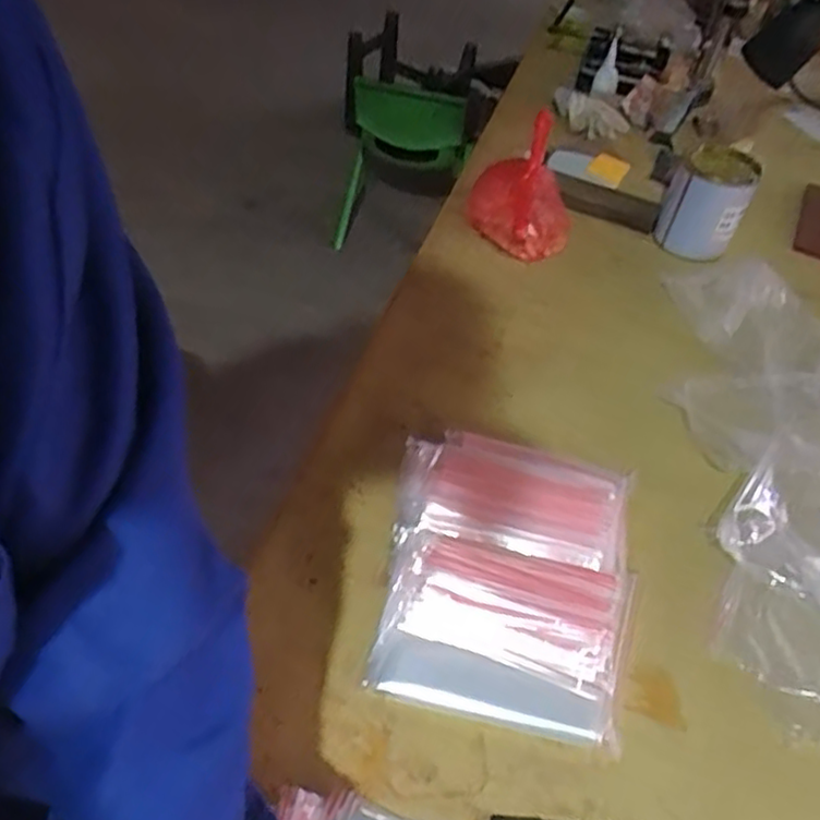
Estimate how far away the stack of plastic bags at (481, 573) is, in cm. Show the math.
Opposite edges: (537, 450), (489, 721)
Physical size ≈ 24.6 cm
Apparent size = √((537 - 489)² + (721 - 450)²) = 275 px
Focal length ≈ 750 px
Depth = focal length · physical size / apparent size = 750 · 24.6 / 275 = 67.1 cm
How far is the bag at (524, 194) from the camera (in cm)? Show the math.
Opposite edges: (542, 108), (542, 259)
Physical size ≈ 21.0 cm
Apparent size = 259 - 108 = 151 px
Depth = focal length · physical size / apparent size = 750 · 21.0 / 151 = 104.3 cm
